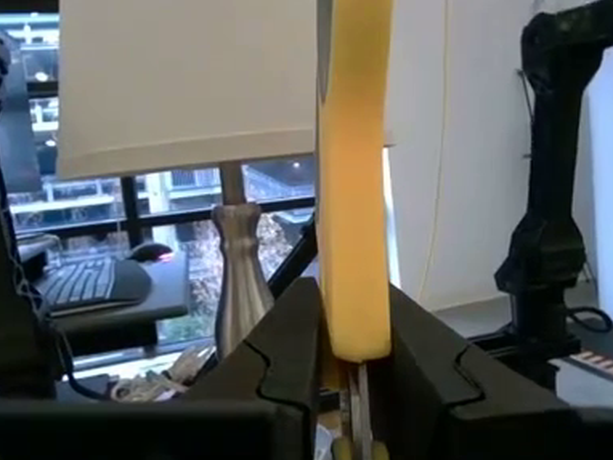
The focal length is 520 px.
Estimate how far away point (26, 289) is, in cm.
48.9
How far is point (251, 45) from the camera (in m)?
0.32
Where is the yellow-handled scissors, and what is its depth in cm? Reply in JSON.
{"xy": [355, 143], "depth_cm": 8.5}
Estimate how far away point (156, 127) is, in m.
0.31
